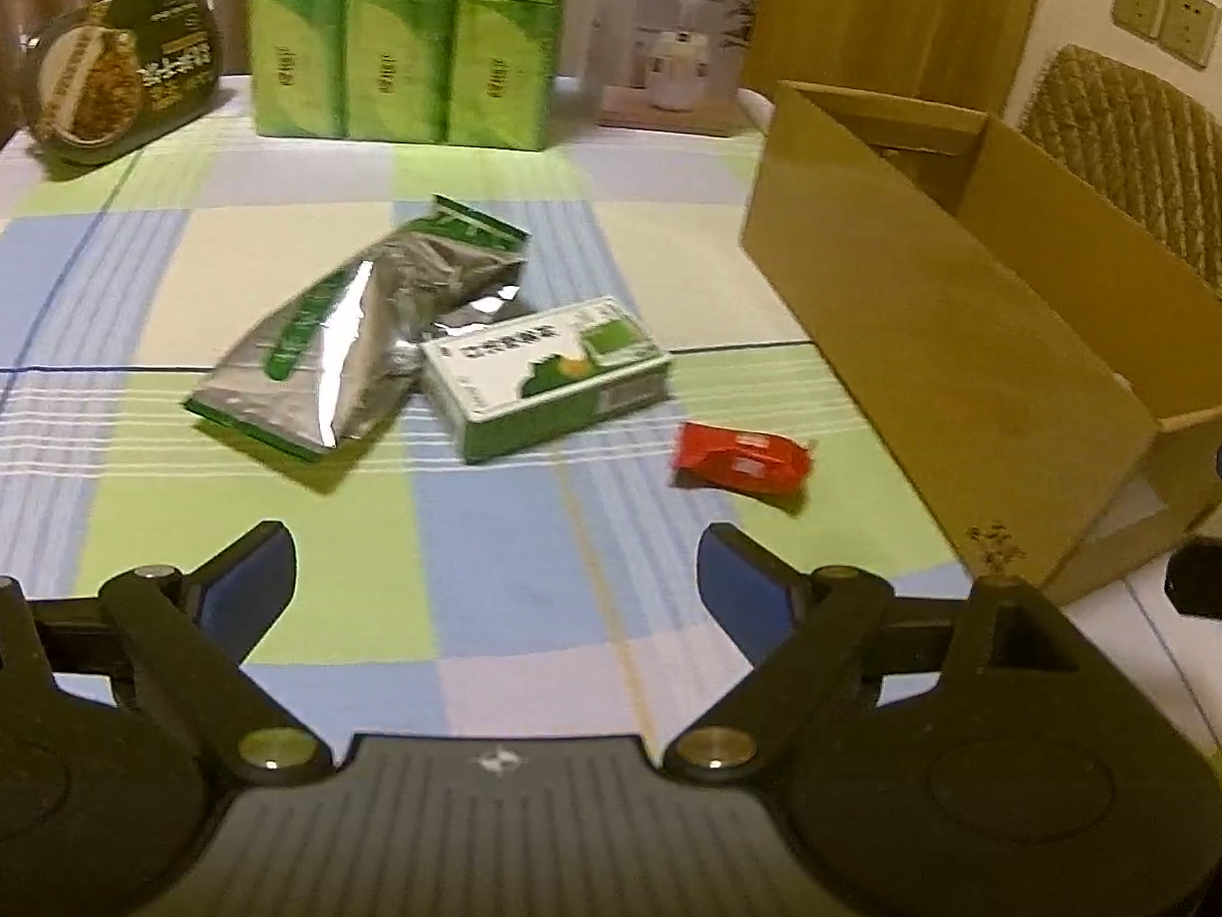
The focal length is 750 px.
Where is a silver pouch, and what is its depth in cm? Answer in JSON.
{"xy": [353, 336], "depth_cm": 33.8}
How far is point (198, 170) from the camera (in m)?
0.53
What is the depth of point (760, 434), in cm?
33.9
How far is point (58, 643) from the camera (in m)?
0.08
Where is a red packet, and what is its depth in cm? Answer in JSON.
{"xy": [741, 456], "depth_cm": 32.4}
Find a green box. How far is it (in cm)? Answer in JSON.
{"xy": [549, 378], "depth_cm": 34.5}
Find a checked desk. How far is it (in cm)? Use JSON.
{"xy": [12, 497], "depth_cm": 28.6}
